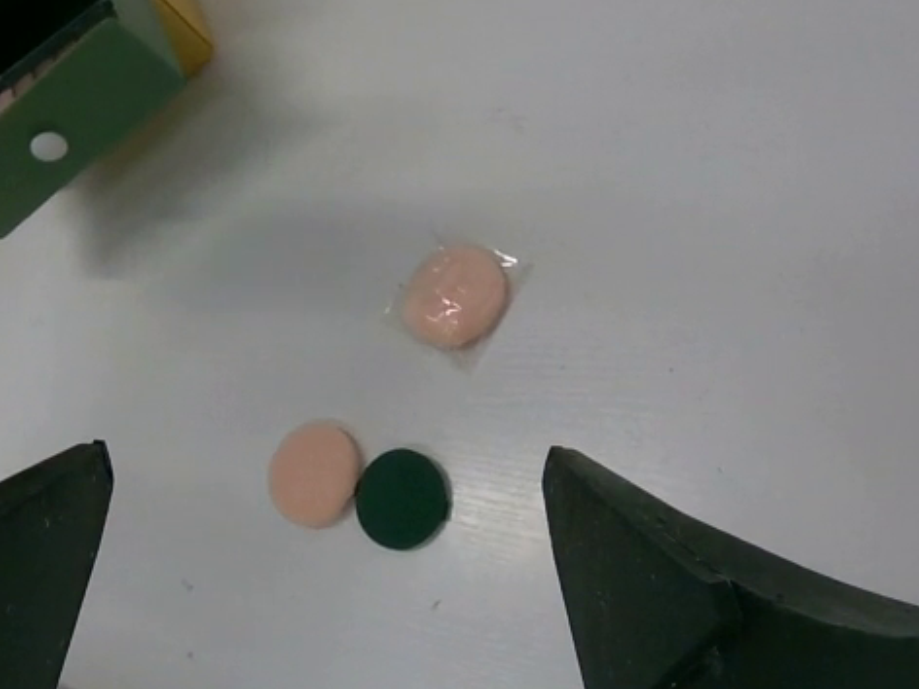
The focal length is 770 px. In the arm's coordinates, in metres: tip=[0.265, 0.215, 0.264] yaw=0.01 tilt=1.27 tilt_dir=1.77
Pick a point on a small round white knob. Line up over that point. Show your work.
Small round white knob: pixel (47, 145)
Going straight down, the gripper lands at: (621, 567)
Error right in the image ≈ -0.292 m
Error up in the image ≈ 0.257 m
Image right, in the arm's axes = (cos(yaw), sin(yaw)) = (cos(0.01), sin(0.01)) = (1.000, 0.010)
Image up, in the arm's axes = (-sin(yaw), cos(yaw)) = (-0.010, 1.000)
Move = error right * image right + error up * image up = -0.292 * (1.000, 0.010) + 0.257 * (-0.010, 1.000) = (-0.295, 0.254) m
Target = tip + move = (0.265, 0.215) + (-0.295, 0.254) = (-0.030, 0.469) m
Length of the move = sqrt((-0.295)^2 + 0.254^2) = 0.389 m
Lined up before moving (within 0.02 m)? 0.389 >= 0.02, so no
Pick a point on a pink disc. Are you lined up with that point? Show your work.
Pink disc: pixel (458, 290)
Going straight down, the gripper lands at: (621, 567)
Error right in the image ≈ -0.068 m
Error up in the image ≈ 0.148 m
Image right, in the arm's axes = (cos(yaw), sin(yaw)) = (cos(0.01), sin(0.01)) = (1.000, 0.010)
Image up, in the arm's axes = (-sin(yaw), cos(yaw)) = (-0.010, 1.000)
Move = error right * image right + error up * image up = -0.068 * (1.000, 0.010) + 0.148 * (-0.010, 1.000) = (-0.069, 0.147) m
Target = tip + move = (0.265, 0.215) + (-0.069, 0.147) = (0.196, 0.362) m
Length of the move = sqrt((-0.069)^2 + 0.147^2) = 0.162 m
Lined up (within 0.02 m)? 0.162 >= 0.02, so no
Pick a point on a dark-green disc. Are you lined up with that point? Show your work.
Dark-green disc: pixel (402, 491)
Going straight down, the gripper lands at: (621, 567)
Error right in the image ≈ -0.105 m
Error up in the image ≈ 0.042 m
Image right, in the arm's axes = (cos(yaw), sin(yaw)) = (cos(0.01), sin(0.01)) = (1.000, 0.010)
Image up, in the arm's axes = (-sin(yaw), cos(yaw)) = (-0.010, 1.000)
Move = error right * image right + error up * image up = -0.105 * (1.000, 0.010) + 0.042 * (-0.010, 1.000) = (-0.105, 0.041) m
Target = tip + move = (0.265, 0.215) + (-0.105, 0.041) = (0.160, 0.256) m
Length of the move = sqrt((-0.105)^2 + 0.041^2) = 0.113 m
Lined up (within 0.02 m)? 0.113 >= 0.02, so no
